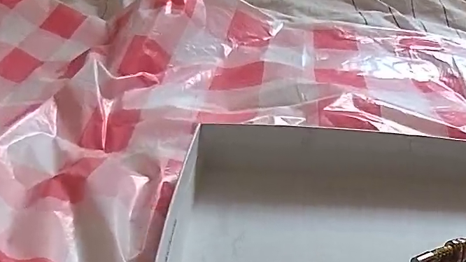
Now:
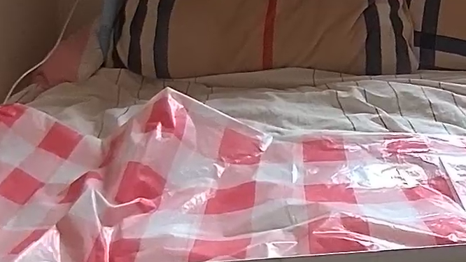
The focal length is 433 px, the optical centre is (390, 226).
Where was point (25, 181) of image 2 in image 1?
[24, 60]
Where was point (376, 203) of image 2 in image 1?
[388, 90]
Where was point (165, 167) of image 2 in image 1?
[171, 44]
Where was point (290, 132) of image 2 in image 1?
[300, 21]
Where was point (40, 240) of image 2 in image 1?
[35, 111]
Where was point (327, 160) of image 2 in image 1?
[338, 48]
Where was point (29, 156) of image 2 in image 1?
[29, 35]
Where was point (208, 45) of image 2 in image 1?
out of view
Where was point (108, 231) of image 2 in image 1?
[108, 103]
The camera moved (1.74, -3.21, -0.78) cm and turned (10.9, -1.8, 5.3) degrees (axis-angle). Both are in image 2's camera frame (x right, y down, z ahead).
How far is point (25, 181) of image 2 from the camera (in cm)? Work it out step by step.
In image 1: (24, 60)
Lens distortion: too large to triangulate
Depth ~ 40.7 cm
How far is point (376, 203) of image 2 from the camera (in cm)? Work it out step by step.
In image 1: (388, 90)
Lens distortion: too large to triangulate
Depth ~ 47.3 cm
